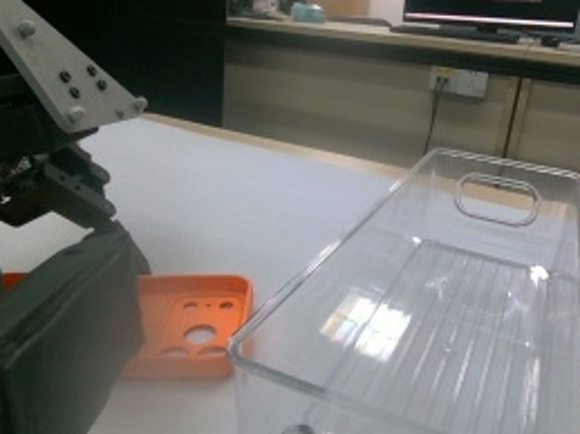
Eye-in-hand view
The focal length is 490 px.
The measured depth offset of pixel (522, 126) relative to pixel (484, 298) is 113 cm.
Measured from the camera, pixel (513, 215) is 41 cm away.
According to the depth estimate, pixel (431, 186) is 35 cm from the camera.
